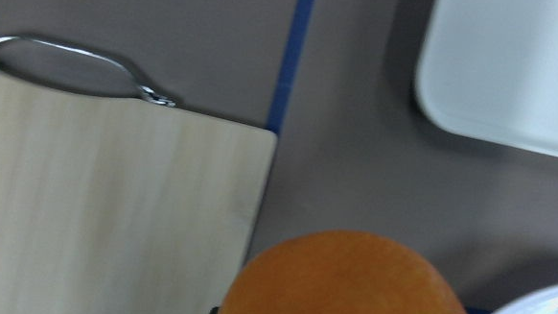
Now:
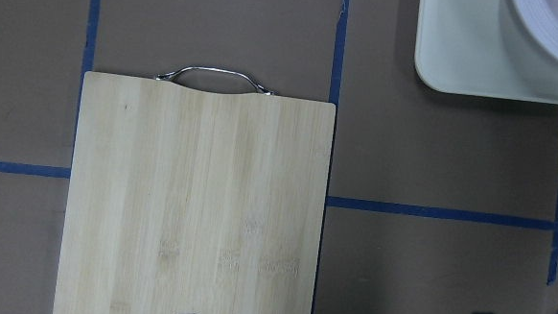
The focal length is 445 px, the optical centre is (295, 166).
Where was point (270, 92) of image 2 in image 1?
[165, 101]
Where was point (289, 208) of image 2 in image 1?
[179, 299]
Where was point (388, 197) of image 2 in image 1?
hidden
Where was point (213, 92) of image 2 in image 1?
[59, 85]
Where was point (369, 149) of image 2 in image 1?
[322, 207]
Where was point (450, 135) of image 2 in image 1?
[446, 198]
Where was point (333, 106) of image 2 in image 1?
[271, 135]
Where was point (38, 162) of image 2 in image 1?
out of view
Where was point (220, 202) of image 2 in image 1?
[57, 283]
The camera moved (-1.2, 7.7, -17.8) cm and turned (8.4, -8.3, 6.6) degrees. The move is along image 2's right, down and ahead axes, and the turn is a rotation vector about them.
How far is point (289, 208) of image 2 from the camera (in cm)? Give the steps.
Match in image 1: (179, 299)
Lens distortion: small
Corrected for the turn = (179, 299) rotated by (-8.4, 8.3, -6.6) degrees = (261, 379)
Parallax in y = 379 - 208 = 171 px
Pixels from centre = 379 - 166 = 213 px
Depth = (focal length * move down - pixels from centre * move ahead) / parallax = (445 * 7.7 - 213 * (-17.8)) / 171 = (3426.5 - (-3791.4)) / 171 = 7217.9 / 171 = 42.2 cm
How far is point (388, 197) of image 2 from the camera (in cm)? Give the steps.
Match in image 1: hidden, so can't triangulate
Estimated depth ≈ 44.1 cm
